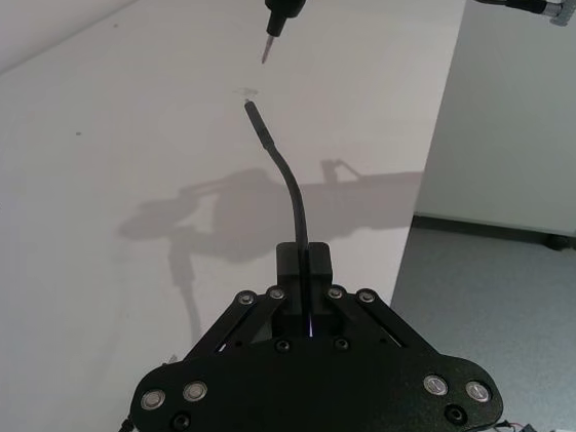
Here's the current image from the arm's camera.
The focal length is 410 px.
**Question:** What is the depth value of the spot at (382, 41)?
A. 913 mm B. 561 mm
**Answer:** B

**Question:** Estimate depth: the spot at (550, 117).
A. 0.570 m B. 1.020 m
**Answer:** B

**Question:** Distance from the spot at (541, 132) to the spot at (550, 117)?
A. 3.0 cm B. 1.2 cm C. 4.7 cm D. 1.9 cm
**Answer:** C

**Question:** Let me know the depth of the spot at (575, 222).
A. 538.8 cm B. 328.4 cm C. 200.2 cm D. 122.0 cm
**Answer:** D

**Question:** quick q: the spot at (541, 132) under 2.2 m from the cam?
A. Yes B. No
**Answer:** A

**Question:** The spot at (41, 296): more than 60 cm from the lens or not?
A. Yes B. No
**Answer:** B

